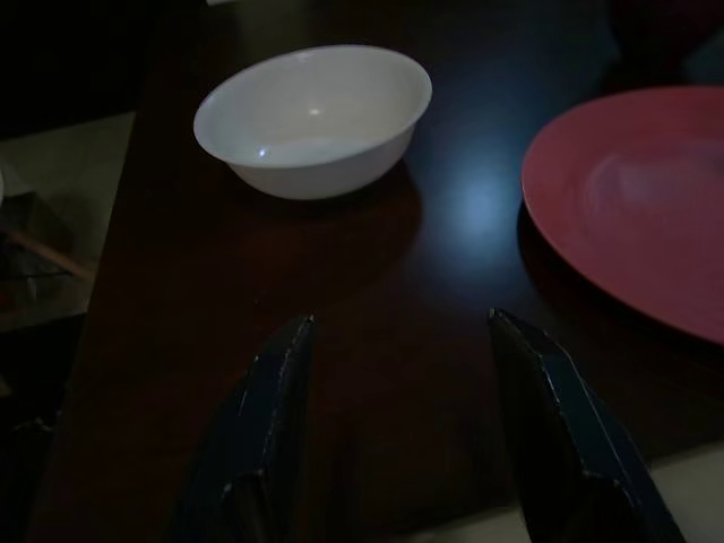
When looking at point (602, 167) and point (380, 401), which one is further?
point (602, 167)

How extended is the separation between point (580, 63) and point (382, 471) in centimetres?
34.8

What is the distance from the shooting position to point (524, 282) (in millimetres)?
231

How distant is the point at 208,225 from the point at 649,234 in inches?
10.18

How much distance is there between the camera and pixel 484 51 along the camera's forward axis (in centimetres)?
40.3

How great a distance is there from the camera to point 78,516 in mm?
187

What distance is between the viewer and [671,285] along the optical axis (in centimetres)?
21.2

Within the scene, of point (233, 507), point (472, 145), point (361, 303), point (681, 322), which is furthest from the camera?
point (472, 145)

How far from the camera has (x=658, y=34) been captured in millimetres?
318

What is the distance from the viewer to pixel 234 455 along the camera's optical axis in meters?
0.067

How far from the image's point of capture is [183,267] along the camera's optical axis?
27.6 cm

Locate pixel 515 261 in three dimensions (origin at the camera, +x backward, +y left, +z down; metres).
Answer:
(-0.240, -0.079, -0.004)

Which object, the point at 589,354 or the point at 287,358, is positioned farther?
the point at 589,354

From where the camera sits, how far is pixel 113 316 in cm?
25.9

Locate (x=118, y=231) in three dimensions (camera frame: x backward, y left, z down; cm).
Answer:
(-31.0, 17.0, -2.6)

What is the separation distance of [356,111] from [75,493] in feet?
0.926

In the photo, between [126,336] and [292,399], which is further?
[126,336]

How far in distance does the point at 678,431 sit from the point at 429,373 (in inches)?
3.85

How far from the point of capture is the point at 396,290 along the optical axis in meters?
0.241

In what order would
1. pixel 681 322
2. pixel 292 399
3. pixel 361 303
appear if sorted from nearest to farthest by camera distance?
1. pixel 292 399
2. pixel 681 322
3. pixel 361 303

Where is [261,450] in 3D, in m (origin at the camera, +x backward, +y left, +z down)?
(-0.067, 0.015, 0.027)

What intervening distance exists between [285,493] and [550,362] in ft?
0.167

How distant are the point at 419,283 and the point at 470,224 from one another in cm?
5.1
